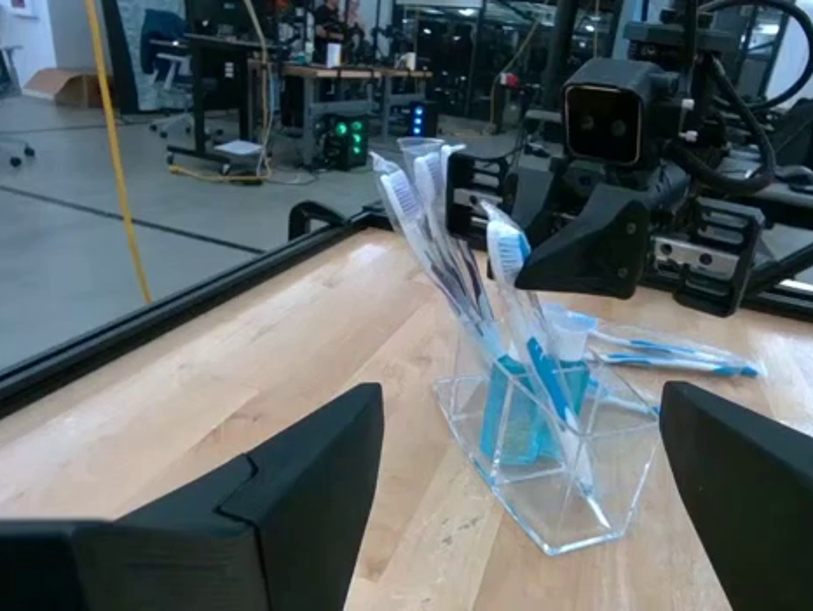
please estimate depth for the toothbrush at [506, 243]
around 255 millimetres
